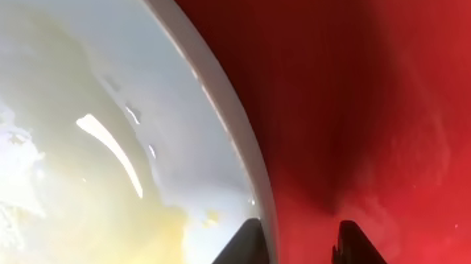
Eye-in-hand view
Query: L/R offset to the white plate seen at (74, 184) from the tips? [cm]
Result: left by 6.8 cm
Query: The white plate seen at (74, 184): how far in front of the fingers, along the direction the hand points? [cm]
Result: 3.2 cm
